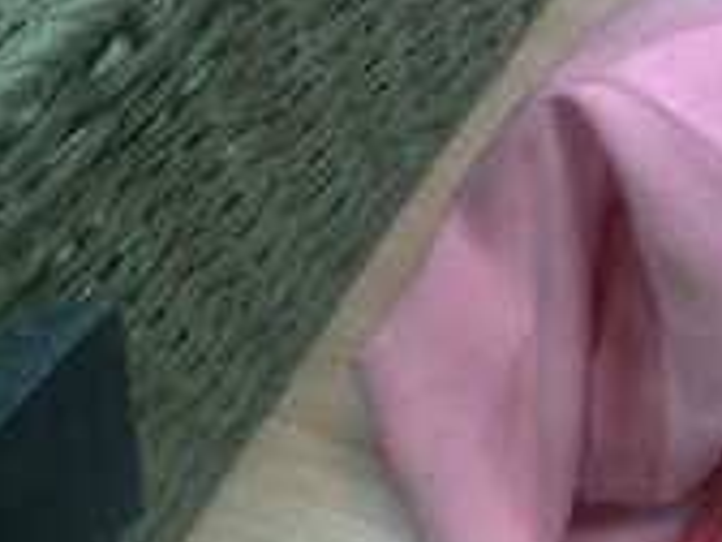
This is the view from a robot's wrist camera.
Please determine how far apart pixel (328, 45) and pixel (504, 191) are. Use mm. Digits only.
45

the depth at pixel (83, 23)? Use mm. Digits only.
127

How much distance lies between pixel (217, 277) and pixel (83, 23), point to point? Use mm. Digits only.
65

Estimate depth: pixel (504, 191). Use mm. Digits only.
184

Which is the more faraway one, pixel (483, 462) or pixel (83, 113)?
pixel (483, 462)

Along the viewing direction, how far away is pixel (328, 45)? Use mm. Digits only.
185

From where this photo was taken, how far away is pixel (195, 139)? Use mm. Digits only.
161

What's the distance from my viewpoint to pixel (217, 277)? Use mm. Digits only.
183

